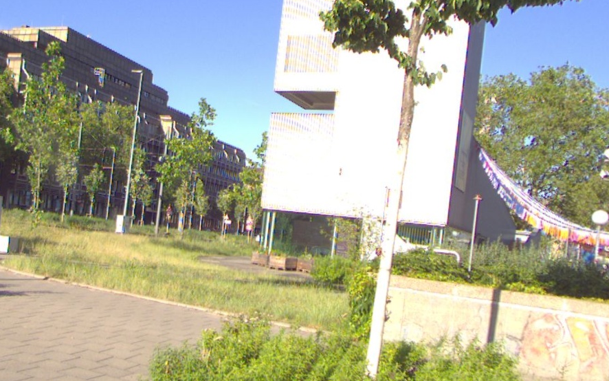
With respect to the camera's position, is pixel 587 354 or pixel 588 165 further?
pixel 588 165

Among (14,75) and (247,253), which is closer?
(247,253)

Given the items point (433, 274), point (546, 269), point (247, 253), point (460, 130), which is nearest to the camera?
point (433, 274)

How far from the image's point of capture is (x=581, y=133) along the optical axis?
236 feet

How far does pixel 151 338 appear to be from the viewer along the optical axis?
24.0 ft

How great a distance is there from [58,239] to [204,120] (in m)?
15.7

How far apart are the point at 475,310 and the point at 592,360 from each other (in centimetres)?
135

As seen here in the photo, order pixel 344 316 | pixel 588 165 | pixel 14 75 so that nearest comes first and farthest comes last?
pixel 344 316
pixel 588 165
pixel 14 75

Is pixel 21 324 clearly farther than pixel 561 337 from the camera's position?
No

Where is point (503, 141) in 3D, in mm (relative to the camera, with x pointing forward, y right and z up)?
(79269, 21245, 5017)

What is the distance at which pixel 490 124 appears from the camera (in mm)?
81529

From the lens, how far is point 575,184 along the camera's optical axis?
7328 centimetres

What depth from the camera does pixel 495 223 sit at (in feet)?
163

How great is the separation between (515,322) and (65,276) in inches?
289

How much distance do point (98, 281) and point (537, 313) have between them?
267 inches

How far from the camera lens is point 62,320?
24.9 feet

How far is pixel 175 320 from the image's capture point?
878cm

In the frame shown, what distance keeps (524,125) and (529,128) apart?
89.3 inches

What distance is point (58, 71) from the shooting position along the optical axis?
84.4ft

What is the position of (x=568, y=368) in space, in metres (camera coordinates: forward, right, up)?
(8.38, 3.02, -2.02)

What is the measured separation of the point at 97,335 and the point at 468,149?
3066 centimetres

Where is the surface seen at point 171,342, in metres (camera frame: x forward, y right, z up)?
(7.24, -1.46, -1.61)

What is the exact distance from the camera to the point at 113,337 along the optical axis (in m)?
7.13
